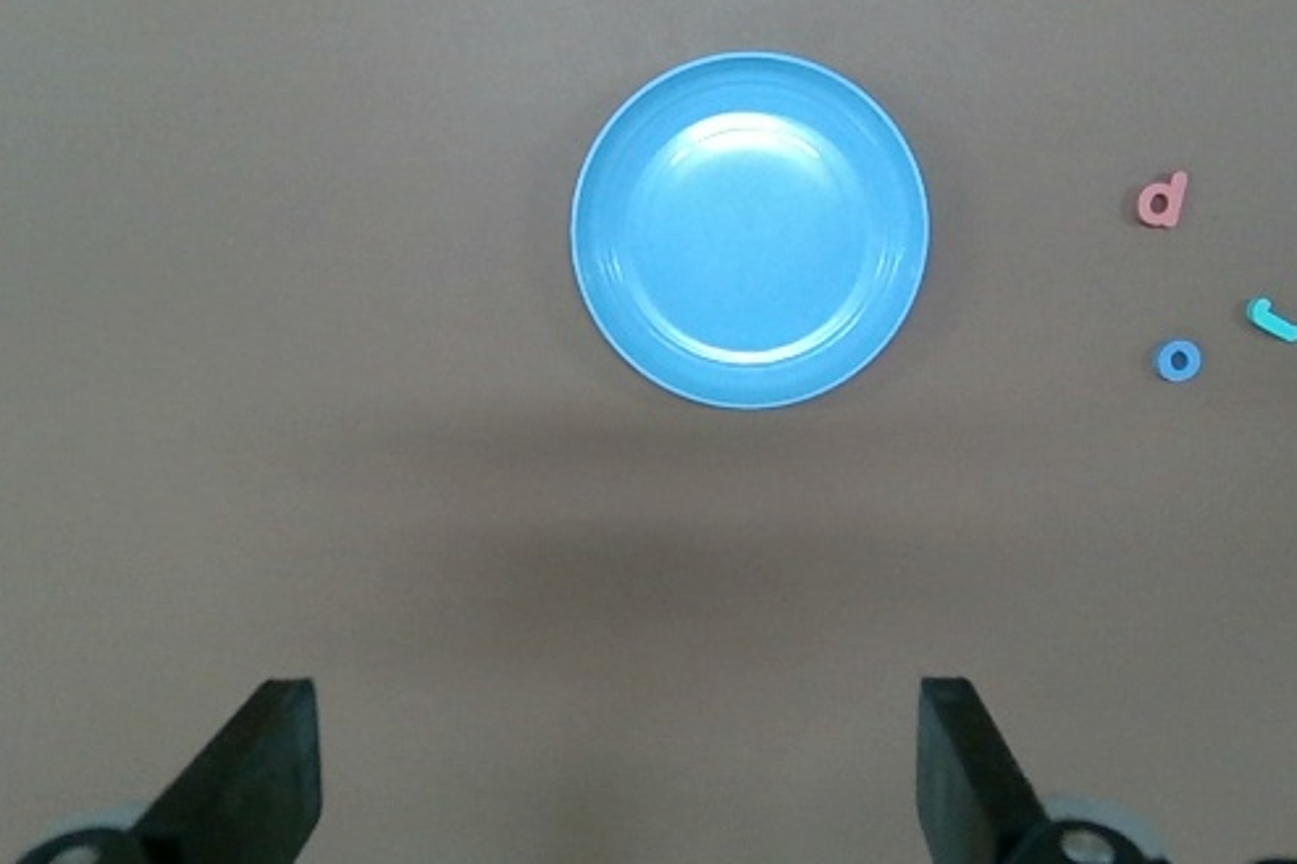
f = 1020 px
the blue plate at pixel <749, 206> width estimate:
19.6 cm
